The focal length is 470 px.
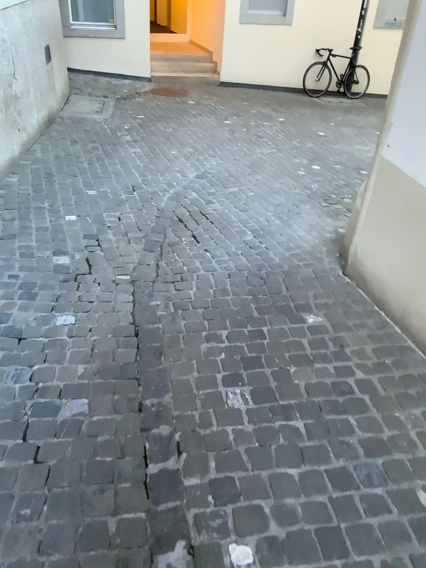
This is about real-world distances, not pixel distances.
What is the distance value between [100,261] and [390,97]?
1.88 metres

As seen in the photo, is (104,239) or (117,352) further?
(104,239)

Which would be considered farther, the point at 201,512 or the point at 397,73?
the point at 397,73

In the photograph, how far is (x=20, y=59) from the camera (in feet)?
14.6

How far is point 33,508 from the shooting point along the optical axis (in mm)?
1457

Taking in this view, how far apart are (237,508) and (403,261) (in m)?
1.43

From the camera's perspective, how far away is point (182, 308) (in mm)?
2539

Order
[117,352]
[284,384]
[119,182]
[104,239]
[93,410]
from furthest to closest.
1. [119,182]
2. [104,239]
3. [117,352]
4. [284,384]
5. [93,410]

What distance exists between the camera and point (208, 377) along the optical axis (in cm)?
205

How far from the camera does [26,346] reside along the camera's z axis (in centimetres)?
217

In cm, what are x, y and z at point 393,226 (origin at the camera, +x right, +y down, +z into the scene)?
(91, -26, 237)

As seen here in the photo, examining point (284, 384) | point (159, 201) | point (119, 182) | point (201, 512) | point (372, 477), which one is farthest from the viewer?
point (119, 182)

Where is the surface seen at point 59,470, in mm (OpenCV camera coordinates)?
(-509, 644, 1578)

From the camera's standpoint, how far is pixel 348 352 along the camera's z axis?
2215mm

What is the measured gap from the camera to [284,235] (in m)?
3.47

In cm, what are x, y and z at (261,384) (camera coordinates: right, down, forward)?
(21, 45, 201)

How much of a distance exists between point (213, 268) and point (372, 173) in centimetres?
108

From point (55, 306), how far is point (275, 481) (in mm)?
1468

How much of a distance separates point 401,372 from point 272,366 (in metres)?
0.56

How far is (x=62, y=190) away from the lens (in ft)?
13.0

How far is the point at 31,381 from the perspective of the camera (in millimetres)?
1961

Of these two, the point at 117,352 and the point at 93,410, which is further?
the point at 117,352

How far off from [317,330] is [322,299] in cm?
31
